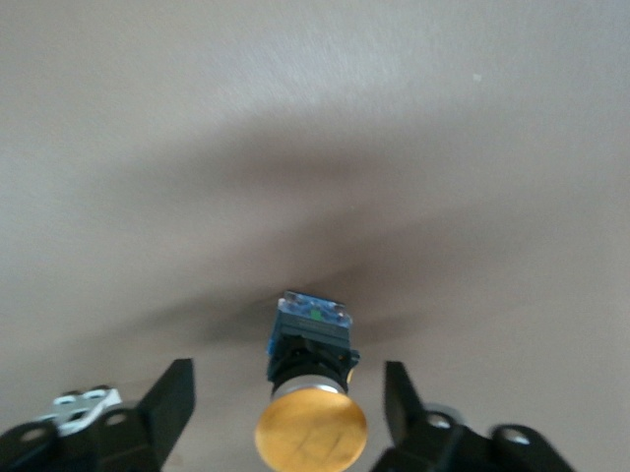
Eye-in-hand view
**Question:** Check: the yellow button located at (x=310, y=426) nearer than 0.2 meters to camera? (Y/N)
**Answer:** Y

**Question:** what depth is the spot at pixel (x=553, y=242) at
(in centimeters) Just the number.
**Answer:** 19.2

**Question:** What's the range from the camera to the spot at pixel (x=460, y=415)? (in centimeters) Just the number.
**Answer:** 21.7

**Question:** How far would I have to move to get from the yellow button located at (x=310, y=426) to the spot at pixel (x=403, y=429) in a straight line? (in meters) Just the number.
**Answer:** 0.031

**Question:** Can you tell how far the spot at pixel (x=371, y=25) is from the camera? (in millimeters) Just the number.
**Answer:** 163

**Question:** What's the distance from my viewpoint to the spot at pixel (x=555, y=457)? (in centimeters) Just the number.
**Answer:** 9.3

